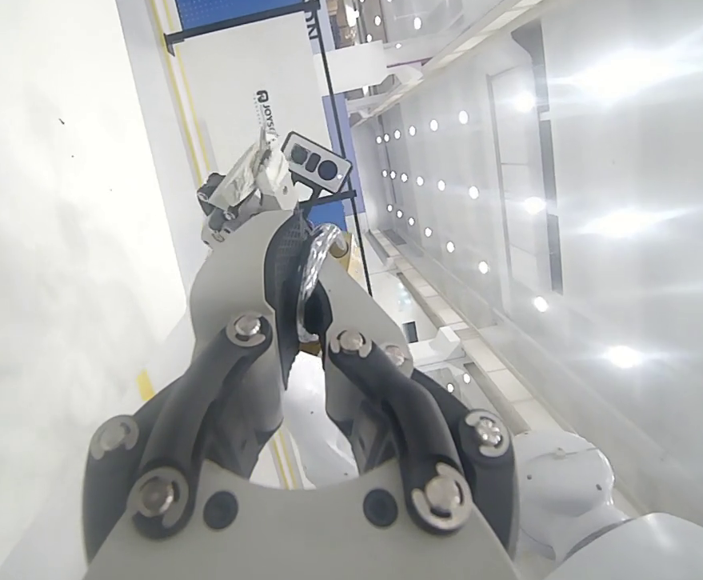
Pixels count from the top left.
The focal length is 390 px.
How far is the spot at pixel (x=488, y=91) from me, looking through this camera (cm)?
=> Estimated at 600.8 centimeters.
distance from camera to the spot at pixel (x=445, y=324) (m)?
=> Roughly 7.842 meters.
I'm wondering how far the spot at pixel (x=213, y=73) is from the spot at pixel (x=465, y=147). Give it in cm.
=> Approximately 543.5 centimeters.
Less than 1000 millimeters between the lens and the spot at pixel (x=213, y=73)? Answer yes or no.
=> No.
